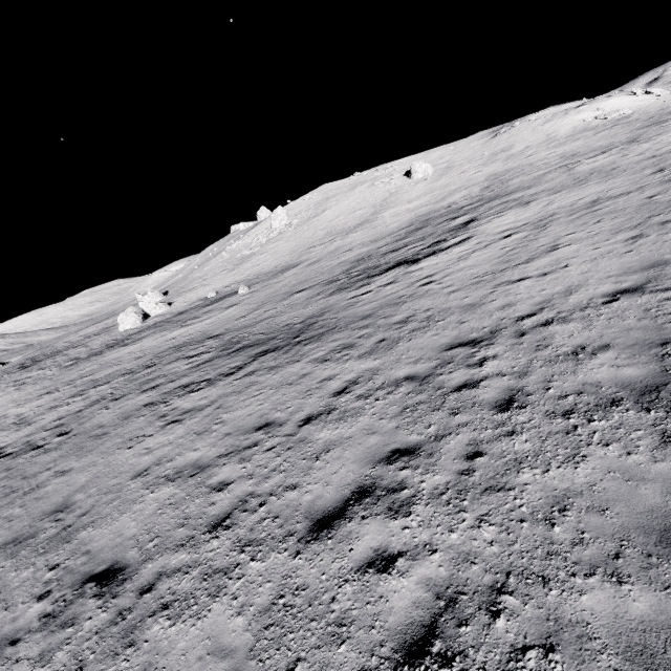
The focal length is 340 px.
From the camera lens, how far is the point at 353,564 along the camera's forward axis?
15.3 feet

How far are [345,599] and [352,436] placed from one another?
3.14 meters

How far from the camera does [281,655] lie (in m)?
3.97

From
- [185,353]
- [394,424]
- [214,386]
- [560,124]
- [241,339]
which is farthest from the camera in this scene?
[560,124]

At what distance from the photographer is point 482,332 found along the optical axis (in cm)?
918

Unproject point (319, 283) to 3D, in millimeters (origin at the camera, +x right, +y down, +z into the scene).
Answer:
(-1136, -3628, 23453)

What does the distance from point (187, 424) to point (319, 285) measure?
14.0 m

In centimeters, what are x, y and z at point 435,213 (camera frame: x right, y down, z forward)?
(942, -1149, 3156)

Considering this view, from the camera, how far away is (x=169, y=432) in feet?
35.1

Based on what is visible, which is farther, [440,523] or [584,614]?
[440,523]

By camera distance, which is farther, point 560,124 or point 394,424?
point 560,124

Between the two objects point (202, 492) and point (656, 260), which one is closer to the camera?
point (202, 492)

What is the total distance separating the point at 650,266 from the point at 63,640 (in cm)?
1497

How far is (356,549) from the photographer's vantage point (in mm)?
4832

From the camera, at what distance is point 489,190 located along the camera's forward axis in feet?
104

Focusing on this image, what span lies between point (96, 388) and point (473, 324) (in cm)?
2089

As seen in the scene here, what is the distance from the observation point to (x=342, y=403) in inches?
336

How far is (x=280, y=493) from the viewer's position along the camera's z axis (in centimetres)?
643

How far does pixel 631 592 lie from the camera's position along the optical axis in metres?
3.35

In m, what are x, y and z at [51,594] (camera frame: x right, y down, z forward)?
(-5.25, 4.81, 6.21)

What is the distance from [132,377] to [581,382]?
20.4m

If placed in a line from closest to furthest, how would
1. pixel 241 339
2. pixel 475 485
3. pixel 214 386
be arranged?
pixel 475 485 → pixel 214 386 → pixel 241 339

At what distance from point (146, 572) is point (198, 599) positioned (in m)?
1.51
